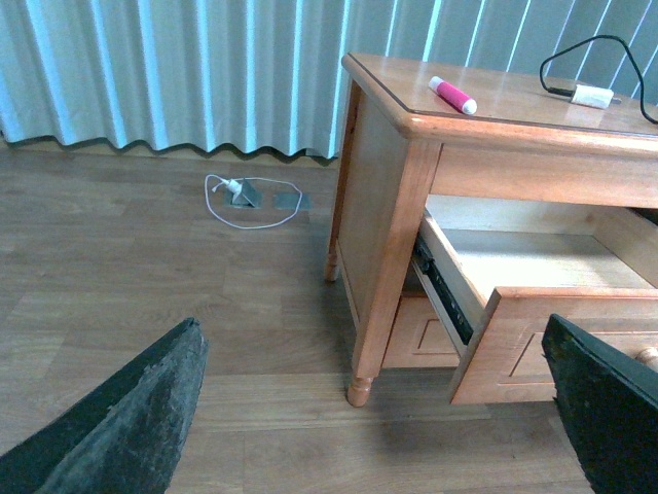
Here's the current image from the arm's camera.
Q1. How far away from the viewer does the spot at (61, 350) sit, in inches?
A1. 28.9 in

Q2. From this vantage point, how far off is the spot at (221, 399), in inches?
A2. 27.0 in

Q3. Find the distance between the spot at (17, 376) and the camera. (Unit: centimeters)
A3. 68.0 cm

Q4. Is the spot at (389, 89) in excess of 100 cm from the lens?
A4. no

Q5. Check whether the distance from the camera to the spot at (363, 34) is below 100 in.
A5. yes

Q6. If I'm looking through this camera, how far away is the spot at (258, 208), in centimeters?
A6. 125.2 cm

